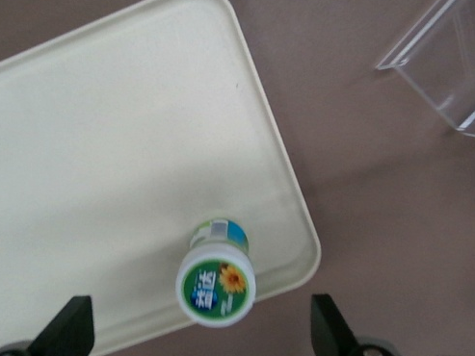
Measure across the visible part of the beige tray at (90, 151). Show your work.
Physical size ~ 27.5 cm
Edges: (27, 51), (134, 343)
Size in pixels = sqrt((134 - 27)**2 + (343 - 51)**2) = 311 px
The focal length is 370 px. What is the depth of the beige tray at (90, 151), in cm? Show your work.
Distance = focal length * physical size / size in pixels = 370 * 27.5 / 311 = 32.7 cm
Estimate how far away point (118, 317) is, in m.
0.344
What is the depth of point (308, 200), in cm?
32.8
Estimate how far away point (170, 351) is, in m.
0.352
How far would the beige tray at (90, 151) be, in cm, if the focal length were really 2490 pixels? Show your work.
Distance = focal length * physical size / size in pixels = 2490 * 27.5 / 311 = 220.2 cm
